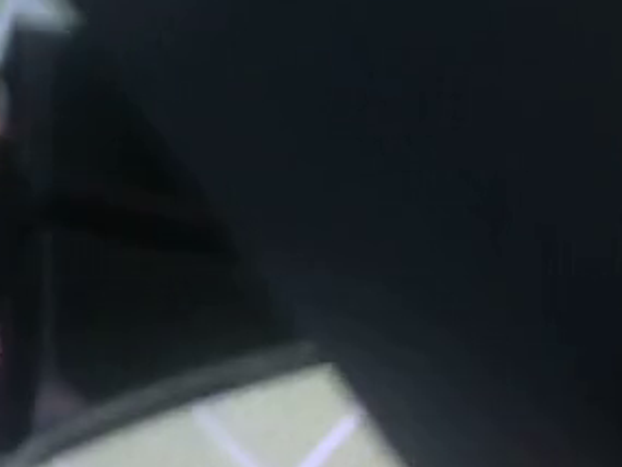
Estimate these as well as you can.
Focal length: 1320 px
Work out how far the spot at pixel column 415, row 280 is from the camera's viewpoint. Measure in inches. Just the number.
5.0
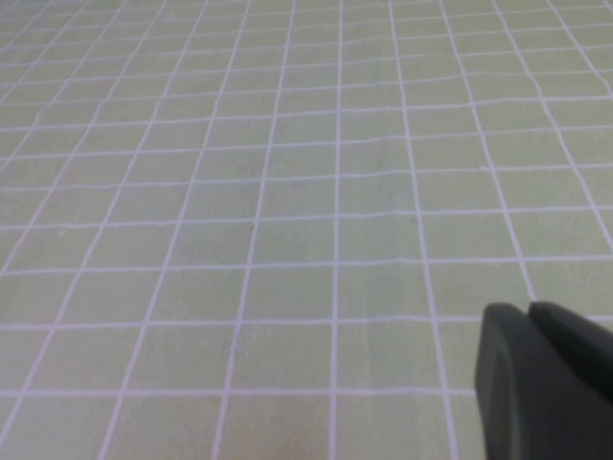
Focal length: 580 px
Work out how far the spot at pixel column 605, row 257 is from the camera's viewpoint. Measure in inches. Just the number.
13.8
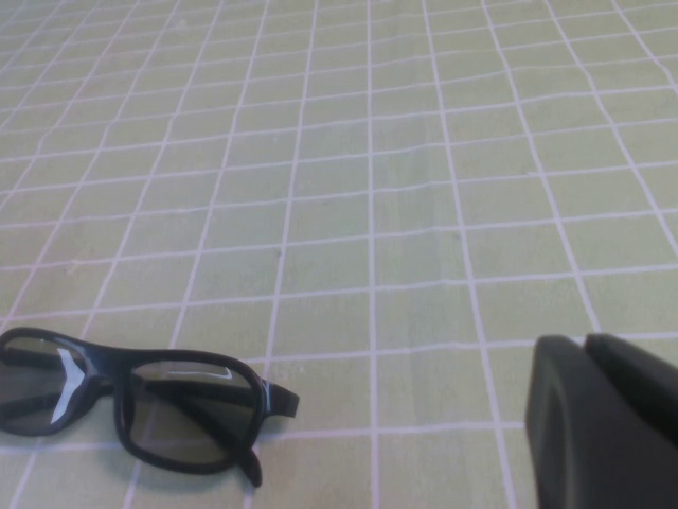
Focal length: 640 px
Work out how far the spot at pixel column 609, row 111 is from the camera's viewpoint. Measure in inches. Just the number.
18.1
